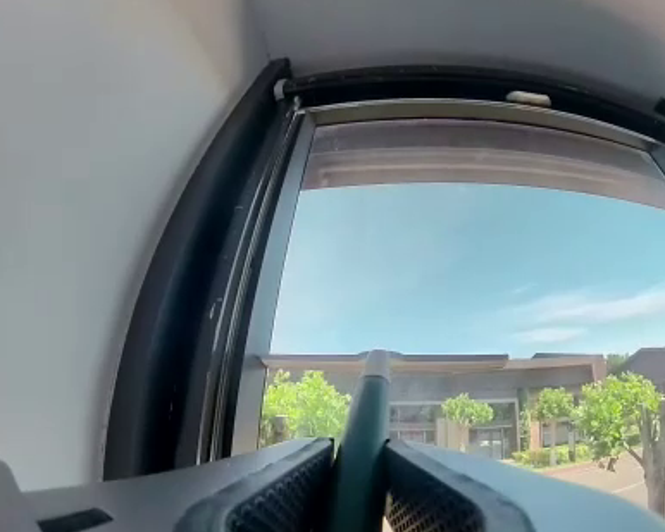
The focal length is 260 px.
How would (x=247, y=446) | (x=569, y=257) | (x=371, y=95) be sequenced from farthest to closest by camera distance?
(x=371, y=95) > (x=569, y=257) > (x=247, y=446)

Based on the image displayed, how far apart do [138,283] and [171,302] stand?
4.3 centimetres

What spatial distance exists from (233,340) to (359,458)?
175 millimetres

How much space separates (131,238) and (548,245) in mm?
490

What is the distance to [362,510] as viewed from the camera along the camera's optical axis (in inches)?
2.60

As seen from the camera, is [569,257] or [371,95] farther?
[371,95]

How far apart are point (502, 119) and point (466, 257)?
1.131 feet

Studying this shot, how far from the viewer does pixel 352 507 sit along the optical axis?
0.068 m

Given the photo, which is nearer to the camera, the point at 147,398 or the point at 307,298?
the point at 147,398

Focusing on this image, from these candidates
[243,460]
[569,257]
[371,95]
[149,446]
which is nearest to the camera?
[243,460]

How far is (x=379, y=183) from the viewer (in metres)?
0.408

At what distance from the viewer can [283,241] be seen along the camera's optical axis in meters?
0.347

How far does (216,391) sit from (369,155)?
42.2cm

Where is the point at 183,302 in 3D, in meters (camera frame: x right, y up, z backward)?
(-0.138, -0.030, -0.225)

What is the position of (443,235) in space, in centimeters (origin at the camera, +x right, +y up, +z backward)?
(14.9, 4.5, -33.6)

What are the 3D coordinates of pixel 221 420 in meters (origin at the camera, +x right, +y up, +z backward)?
(-0.098, -0.128, -0.190)

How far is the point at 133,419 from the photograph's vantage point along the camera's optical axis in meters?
0.156

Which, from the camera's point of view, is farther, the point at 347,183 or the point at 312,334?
the point at 347,183

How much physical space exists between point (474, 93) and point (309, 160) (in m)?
0.298

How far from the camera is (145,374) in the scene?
0.176 m

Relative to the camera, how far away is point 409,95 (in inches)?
15.00

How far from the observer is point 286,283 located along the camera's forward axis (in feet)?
1.117

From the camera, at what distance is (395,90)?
1.256 ft
